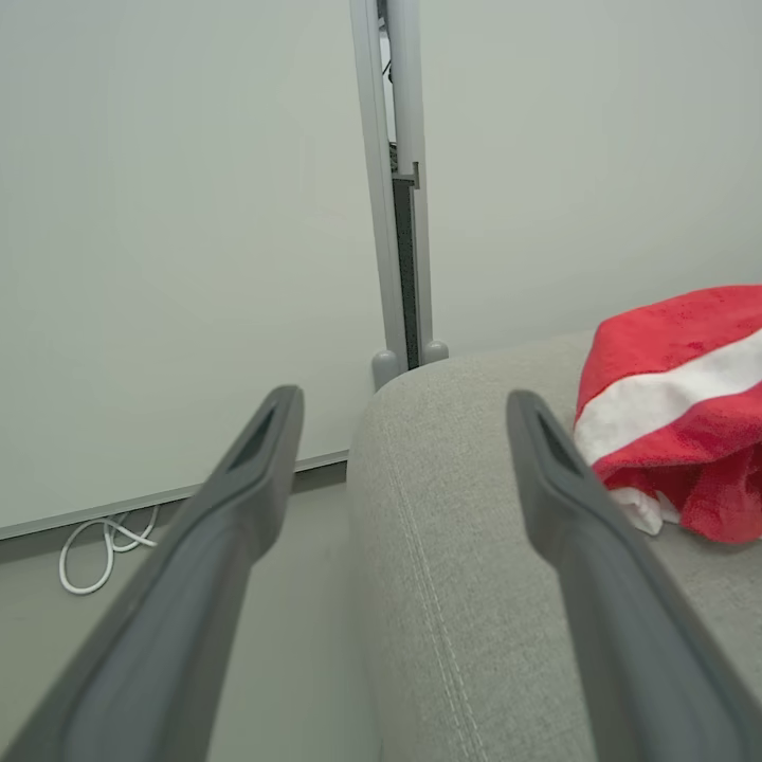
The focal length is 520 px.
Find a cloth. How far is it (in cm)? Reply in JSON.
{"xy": [750, 393], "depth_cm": 22.5}
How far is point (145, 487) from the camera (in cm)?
75.5
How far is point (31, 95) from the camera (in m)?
0.516
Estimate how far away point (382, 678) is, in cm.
29.7
